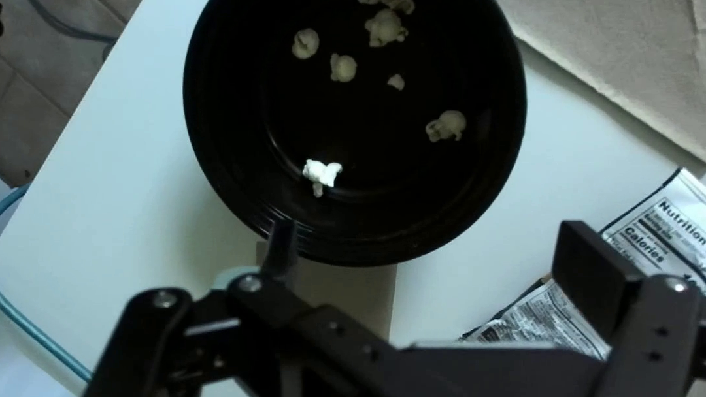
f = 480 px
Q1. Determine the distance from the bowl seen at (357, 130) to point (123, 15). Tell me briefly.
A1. ~109.2 cm

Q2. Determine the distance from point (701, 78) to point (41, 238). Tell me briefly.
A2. ~47.9 cm

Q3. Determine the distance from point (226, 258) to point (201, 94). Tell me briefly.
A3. ~14.8 cm

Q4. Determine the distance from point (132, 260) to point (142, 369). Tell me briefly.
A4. ~33.2 cm

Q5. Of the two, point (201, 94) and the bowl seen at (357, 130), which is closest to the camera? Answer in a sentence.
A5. Point (201, 94) is nearer the lens.

